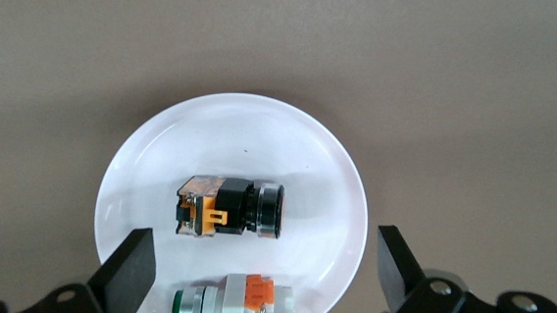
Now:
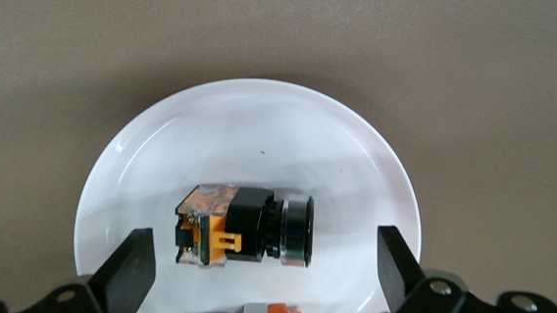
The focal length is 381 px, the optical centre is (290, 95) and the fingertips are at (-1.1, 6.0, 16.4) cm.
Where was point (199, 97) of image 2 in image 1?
[195, 107]
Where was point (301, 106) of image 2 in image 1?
[277, 115]
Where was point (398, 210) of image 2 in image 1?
[352, 201]
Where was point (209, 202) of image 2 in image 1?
[203, 187]
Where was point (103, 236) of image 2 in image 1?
[117, 215]
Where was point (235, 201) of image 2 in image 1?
[223, 187]
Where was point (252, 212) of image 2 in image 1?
[236, 195]
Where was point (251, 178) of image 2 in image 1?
[236, 171]
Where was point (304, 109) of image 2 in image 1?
[280, 118]
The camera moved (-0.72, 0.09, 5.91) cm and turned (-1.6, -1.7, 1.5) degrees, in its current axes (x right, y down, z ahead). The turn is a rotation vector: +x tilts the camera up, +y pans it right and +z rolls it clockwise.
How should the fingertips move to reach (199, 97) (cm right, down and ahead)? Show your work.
Match in image 1: (195, 107)
Lens distortion: small
Without the rotation = (195, 107) rotated by (1.6, 1.7, -1.5) degrees = (207, 99)
Shift in x = 207 − 199 = 8 px, too small to triangulate
Depth ≈ 19.9 cm
Right of the camera = (x − centre x) × depth / focal length = (199 − 290) × 19.9 / 381 = -4.8 cm
Down from the camera = (y − centre y) × depth / focal length = (97 − 95) × 19.9 / 381 = 0.1 cm
Offset = (right, down, depth) − fingertips = (-4.8, 0.1, 19.9) − (-1.1, 6.0, 16.4) = (-3.7, -5.9, 3.5) cm
Between the fingers? no
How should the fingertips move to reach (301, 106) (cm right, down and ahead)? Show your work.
Match in image 1: (277, 115)
Lens distortion: small, but there's too little parallax to triangulate reliably
Depth ≈ 20.5 cm
Right of the camera = (x − centre x) × depth / focal length = (301 − 290) × 20.5 / 381 = 0.6 cm
Down from the camera = (y − centre y) × depth / focal length = (106 − 95) × 20.5 / 381 = 0.6 cm
Offset = (right, down, depth) − fingertips = (0.6, 0.6, 20.5) − (-1.1, 6.0, 16.4) = (1.7, -5.4, 4.1) cm
Between the fingers? no
